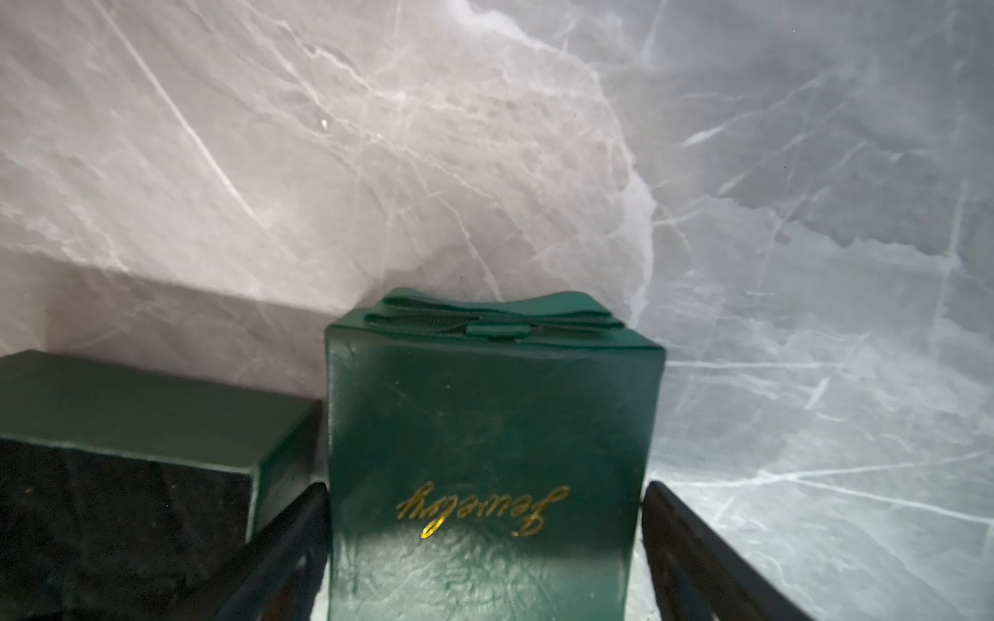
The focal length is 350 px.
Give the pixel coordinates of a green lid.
(490, 430)

